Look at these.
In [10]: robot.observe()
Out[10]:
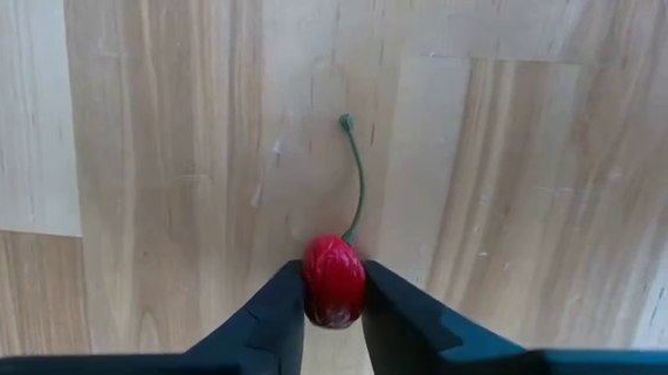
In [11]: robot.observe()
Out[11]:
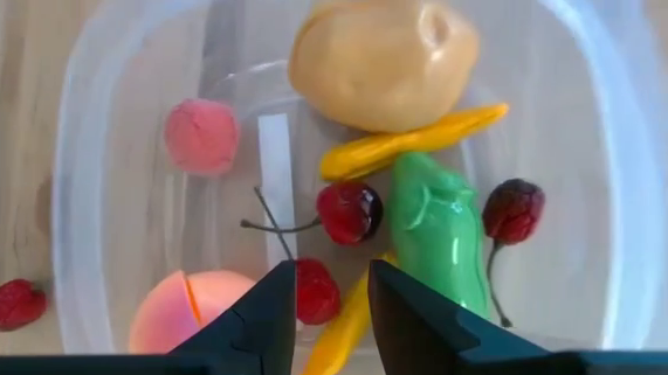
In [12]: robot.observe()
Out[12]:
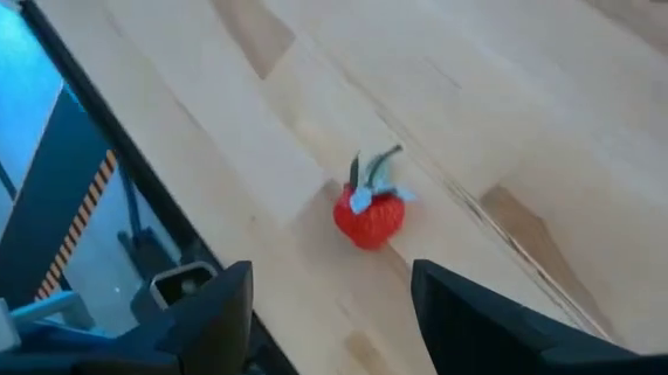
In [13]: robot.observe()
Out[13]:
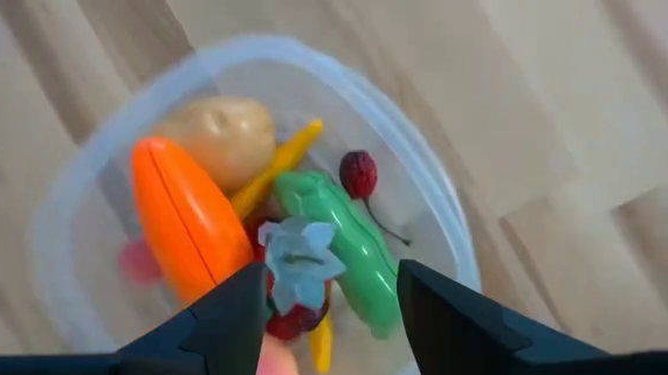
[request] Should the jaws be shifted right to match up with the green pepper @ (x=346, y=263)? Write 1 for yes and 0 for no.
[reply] 1
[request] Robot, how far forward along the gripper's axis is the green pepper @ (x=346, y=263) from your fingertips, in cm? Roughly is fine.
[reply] About 5 centimeters
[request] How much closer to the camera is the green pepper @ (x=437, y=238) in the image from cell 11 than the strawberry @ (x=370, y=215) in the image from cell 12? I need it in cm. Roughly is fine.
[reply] 6 centimeters
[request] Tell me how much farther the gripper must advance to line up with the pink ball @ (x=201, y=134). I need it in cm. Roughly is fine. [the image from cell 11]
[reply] About 4 centimeters
